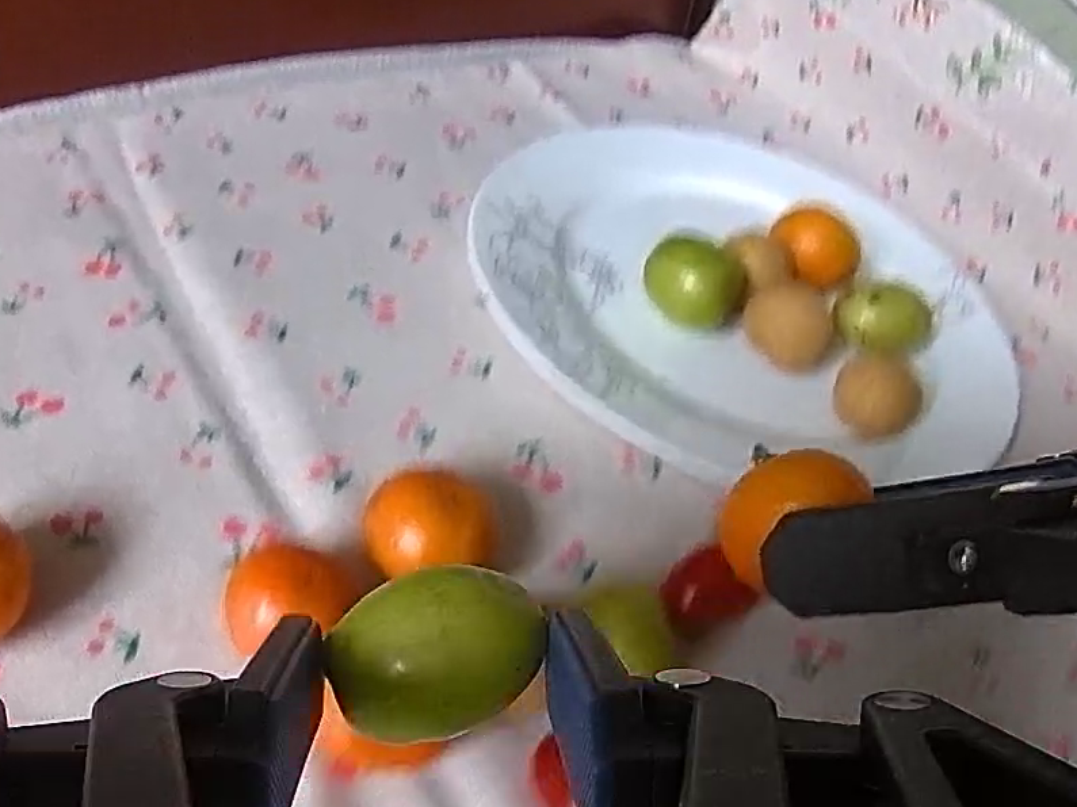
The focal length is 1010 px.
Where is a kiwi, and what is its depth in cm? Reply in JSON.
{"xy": [790, 328], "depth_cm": 30.7}
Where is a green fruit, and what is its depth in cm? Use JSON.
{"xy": [436, 651], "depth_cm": 13.6}
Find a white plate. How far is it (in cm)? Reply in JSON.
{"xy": [572, 217], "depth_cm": 36.0}
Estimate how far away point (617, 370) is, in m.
0.299
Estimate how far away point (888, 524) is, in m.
0.148
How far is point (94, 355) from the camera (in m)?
0.282
